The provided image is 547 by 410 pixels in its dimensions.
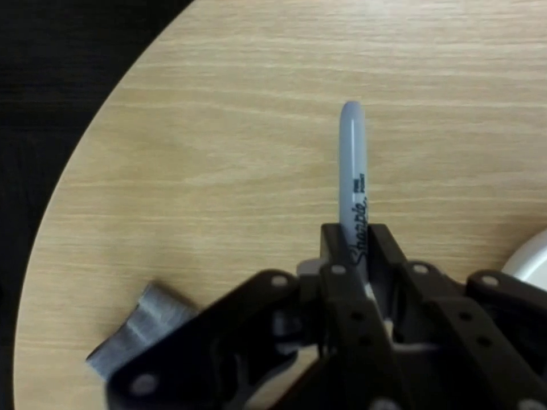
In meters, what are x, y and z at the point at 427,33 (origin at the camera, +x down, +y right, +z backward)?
(-0.103, 0.092, -0.249)

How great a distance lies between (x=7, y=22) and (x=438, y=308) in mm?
1315

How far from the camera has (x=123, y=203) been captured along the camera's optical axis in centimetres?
30.8

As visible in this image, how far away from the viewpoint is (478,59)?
24.8 centimetres

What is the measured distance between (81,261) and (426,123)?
27.0cm

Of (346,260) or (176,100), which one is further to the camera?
(176,100)

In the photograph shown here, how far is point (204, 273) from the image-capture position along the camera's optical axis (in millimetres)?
311

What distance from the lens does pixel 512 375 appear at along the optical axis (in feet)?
0.25

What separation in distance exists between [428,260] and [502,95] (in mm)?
113

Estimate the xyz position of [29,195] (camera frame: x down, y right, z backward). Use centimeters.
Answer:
(-2.7, -68.9, -119.1)

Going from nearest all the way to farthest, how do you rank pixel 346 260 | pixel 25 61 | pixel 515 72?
pixel 346 260, pixel 515 72, pixel 25 61

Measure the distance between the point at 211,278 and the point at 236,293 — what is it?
202mm

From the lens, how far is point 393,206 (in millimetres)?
276

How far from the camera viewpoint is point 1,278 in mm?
1265

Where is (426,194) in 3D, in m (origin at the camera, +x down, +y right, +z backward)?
(-0.007, 0.099, -0.270)

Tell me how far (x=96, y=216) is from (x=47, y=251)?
53mm

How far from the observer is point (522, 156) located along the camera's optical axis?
0.837 ft

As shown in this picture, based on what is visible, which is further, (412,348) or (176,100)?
(176,100)

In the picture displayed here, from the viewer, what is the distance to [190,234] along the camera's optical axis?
12.02 inches

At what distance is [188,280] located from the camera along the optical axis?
314 millimetres

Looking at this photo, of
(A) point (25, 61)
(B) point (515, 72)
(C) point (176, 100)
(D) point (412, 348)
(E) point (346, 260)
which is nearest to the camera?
(D) point (412, 348)

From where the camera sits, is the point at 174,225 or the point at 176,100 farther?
the point at 174,225

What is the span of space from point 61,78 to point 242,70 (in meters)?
1.01
